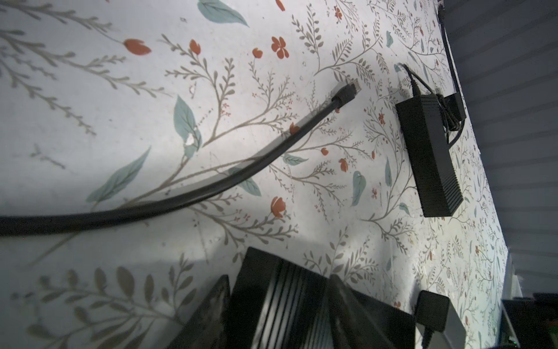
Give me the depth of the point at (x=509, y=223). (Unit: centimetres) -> 52.9 centimetres.
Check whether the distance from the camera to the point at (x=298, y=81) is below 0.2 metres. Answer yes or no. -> Yes.
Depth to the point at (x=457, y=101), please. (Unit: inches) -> 14.0 inches.
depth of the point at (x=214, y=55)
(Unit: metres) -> 0.114 metres.
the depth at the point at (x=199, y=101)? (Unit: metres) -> 0.105 metres.
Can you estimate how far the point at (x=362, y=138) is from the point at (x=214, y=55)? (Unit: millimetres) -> 148 millimetres.
